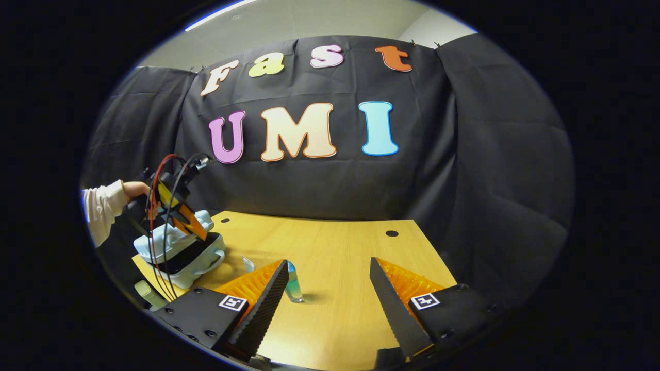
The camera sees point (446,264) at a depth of 78.3 cm.
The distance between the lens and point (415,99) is 66.5 cm.
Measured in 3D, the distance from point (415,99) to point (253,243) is 110.1 cm.
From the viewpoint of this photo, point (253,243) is 60.3 cm away.
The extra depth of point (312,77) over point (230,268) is 26.9 cm.
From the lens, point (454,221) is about 78.6 cm away.
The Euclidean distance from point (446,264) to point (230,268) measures 116.5 cm.
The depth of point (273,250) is 56.7 cm.
